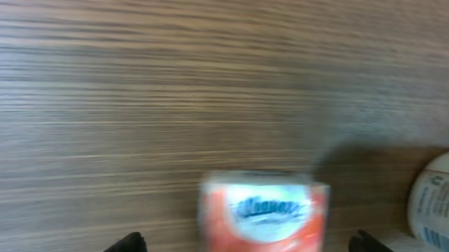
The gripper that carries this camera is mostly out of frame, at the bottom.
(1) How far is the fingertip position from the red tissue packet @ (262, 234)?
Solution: Approx. 0.7 inches.
